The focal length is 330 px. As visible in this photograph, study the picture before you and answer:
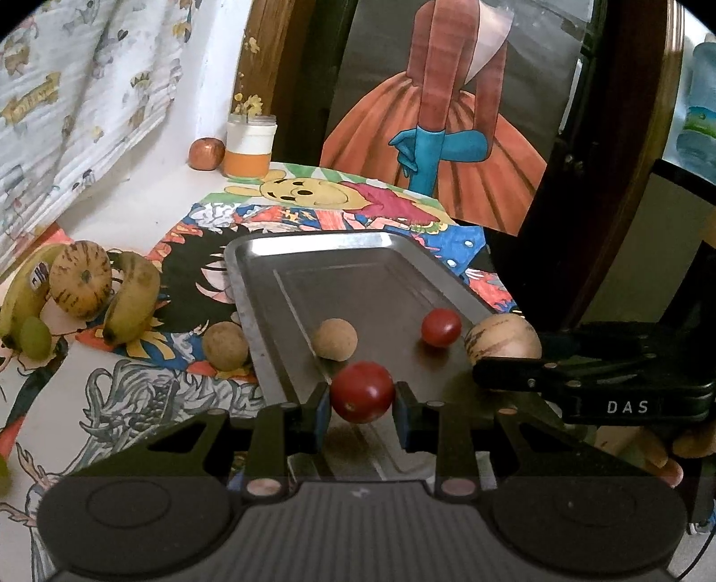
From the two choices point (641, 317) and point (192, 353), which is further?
point (641, 317)

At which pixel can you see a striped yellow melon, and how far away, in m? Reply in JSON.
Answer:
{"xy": [80, 284], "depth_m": 0.161}

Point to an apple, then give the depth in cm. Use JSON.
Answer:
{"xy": [206, 153], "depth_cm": 47.1}

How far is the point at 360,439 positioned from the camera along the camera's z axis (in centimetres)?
16.6

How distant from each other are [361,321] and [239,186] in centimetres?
33.9

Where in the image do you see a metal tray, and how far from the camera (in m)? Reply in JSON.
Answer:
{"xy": [313, 244], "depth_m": 0.323}

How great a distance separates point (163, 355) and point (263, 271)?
124 millimetres

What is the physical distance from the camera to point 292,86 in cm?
61.6

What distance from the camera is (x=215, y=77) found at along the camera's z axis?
1.488 feet

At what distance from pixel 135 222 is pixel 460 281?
0.35 meters

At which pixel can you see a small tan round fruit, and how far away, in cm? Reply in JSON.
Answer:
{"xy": [334, 339], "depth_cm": 19.7}

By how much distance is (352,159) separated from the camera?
764mm

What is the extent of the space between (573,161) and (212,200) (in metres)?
0.90

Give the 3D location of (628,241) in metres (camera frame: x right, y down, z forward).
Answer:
(0.652, -0.167, 0.598)

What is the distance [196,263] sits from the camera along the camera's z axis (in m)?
0.27

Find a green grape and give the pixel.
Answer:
(34, 337)

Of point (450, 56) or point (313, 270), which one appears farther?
point (450, 56)

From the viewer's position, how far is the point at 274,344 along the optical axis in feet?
0.69

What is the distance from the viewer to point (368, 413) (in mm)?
140

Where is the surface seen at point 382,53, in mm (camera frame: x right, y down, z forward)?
(52, -596, 603)

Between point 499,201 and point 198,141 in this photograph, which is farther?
point 499,201

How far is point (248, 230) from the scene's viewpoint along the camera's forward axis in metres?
0.34

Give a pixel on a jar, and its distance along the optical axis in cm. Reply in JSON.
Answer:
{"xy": [249, 146], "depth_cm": 45.0}
